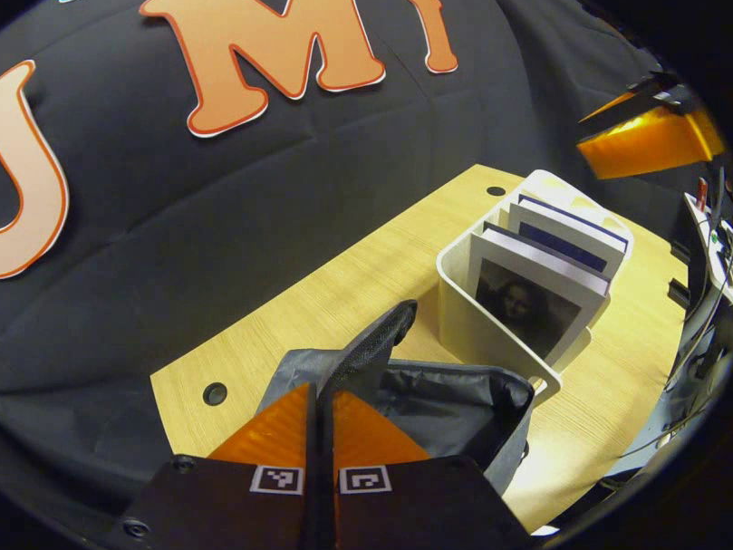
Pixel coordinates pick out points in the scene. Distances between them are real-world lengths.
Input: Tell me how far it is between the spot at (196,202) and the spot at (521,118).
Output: ~1109 mm
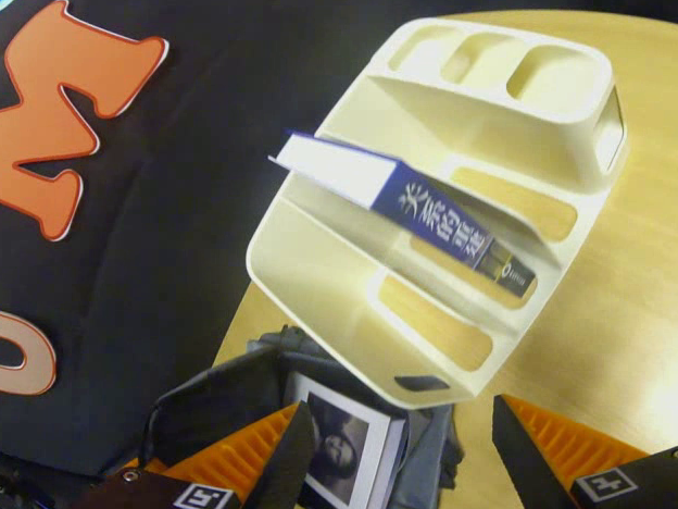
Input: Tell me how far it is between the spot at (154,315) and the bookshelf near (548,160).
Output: ~692 mm
